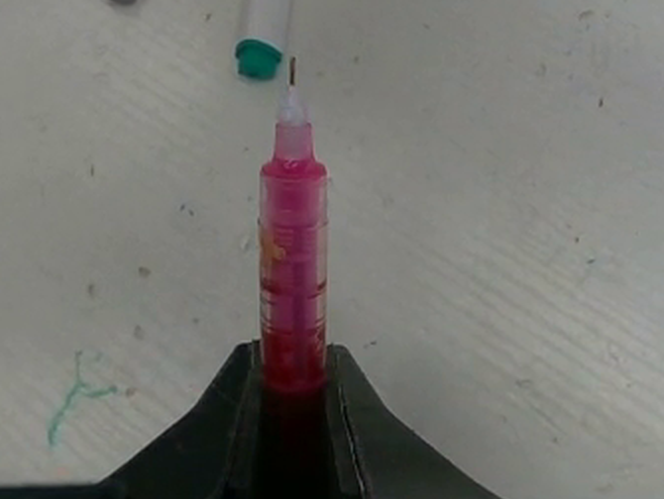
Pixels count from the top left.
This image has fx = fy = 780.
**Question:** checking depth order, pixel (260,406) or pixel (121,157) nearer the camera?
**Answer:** Pixel (260,406).

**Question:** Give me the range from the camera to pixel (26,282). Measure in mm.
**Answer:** Roughly 212 millimetres from the viewpoint.

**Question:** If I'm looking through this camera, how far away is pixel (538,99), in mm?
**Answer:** It's about 202 millimetres away.

